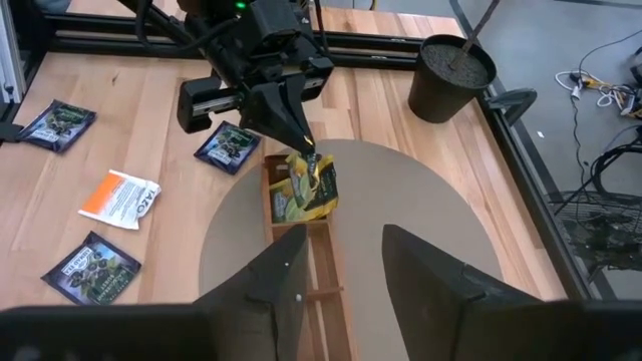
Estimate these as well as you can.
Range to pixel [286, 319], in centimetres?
approximately 6.6 cm
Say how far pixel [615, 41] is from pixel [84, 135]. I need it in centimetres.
approximately 346.9 cm
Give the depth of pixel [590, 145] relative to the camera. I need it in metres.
approximately 1.843 m
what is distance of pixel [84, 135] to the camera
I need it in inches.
approximately 17.3 in
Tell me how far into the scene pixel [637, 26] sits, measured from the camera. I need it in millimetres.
approximately 2656 mm
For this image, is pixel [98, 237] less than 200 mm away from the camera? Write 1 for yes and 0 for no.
0
